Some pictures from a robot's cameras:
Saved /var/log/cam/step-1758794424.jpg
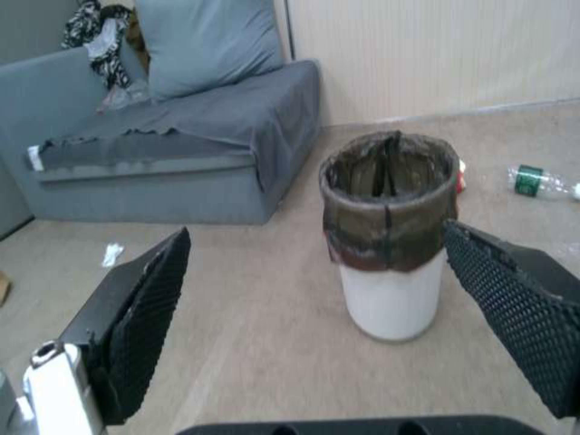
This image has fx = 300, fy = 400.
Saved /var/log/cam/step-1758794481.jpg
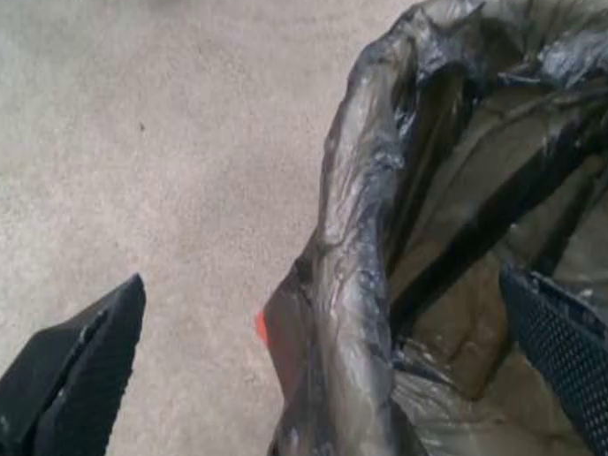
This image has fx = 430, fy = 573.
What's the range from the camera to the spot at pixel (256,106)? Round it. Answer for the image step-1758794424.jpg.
97 cm.
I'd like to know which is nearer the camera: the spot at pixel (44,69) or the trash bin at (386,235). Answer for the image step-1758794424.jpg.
The trash bin at (386,235).
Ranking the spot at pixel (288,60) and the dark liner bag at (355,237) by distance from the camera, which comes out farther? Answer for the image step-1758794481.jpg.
The spot at pixel (288,60).
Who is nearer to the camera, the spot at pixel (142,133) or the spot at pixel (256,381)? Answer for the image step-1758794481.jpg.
The spot at pixel (256,381).
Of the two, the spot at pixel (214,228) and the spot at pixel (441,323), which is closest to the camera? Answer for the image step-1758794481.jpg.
The spot at pixel (441,323).
